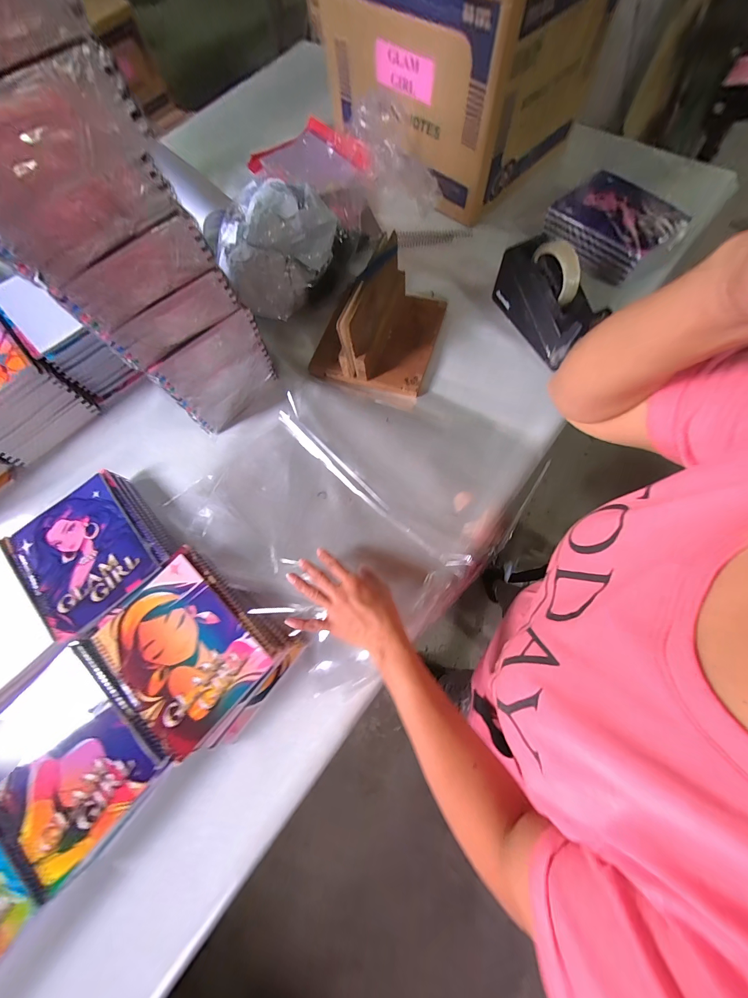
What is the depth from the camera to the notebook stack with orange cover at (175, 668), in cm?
43.4
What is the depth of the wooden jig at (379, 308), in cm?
55.0
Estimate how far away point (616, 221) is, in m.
0.591
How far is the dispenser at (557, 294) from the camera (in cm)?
54.2
